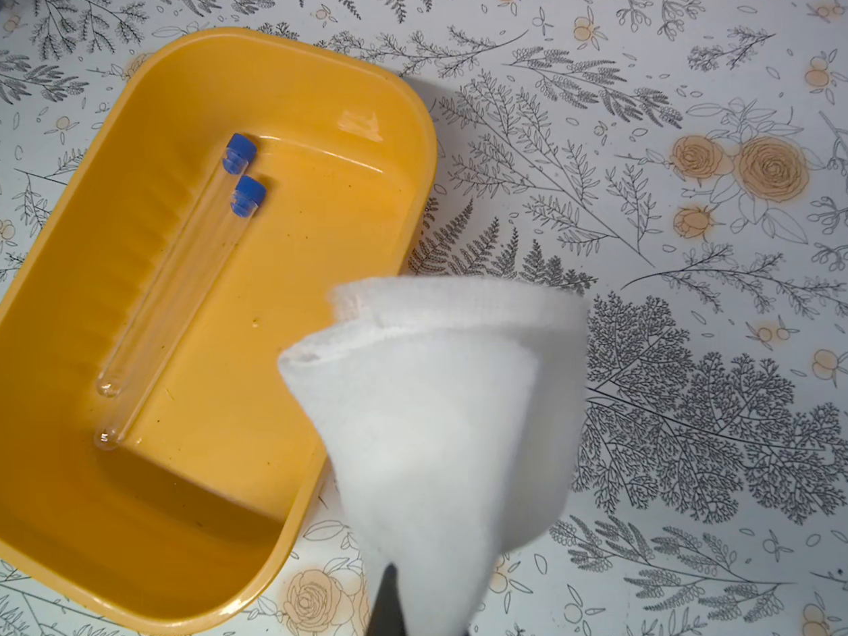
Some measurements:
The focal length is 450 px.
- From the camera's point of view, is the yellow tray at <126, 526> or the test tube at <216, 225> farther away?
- the test tube
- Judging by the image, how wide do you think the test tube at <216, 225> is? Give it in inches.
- 1.2 in
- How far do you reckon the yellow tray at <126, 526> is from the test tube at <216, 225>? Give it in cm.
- 15.9 cm
